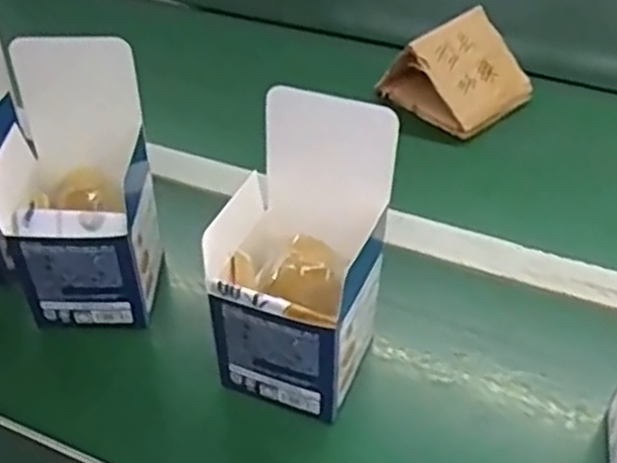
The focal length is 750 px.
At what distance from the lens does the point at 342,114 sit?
1.396ft

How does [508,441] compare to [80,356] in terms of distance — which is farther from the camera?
[80,356]

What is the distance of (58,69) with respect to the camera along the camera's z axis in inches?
20.30

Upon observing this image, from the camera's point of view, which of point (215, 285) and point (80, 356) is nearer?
point (215, 285)

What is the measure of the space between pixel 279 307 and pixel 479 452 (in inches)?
7.02

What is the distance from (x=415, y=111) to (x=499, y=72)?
87mm

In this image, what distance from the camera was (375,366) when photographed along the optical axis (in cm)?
51.6

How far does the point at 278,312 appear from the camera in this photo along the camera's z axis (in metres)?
0.43

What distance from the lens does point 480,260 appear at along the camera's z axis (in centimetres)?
57.8

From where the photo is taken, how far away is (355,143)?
430 mm

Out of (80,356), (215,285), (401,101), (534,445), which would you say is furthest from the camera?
(401,101)

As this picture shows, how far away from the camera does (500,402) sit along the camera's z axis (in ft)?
1.62

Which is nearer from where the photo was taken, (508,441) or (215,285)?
(215,285)

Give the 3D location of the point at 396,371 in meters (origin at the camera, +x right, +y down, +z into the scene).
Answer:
(0.060, 0.096, 0.516)

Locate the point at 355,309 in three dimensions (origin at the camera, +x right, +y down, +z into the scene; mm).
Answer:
(29, 47, 451)

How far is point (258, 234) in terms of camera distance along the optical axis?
0.48m

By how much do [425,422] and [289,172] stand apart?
19.2cm

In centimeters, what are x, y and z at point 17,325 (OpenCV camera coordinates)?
(-22.1, 7.1, 55.9)

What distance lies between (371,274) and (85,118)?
24.6 centimetres

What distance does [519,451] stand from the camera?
0.49m

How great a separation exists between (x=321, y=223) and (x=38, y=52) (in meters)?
0.22

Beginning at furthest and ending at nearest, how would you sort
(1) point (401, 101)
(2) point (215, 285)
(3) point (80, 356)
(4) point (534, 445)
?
(1) point (401, 101) → (3) point (80, 356) → (4) point (534, 445) → (2) point (215, 285)

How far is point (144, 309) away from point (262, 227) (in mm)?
114
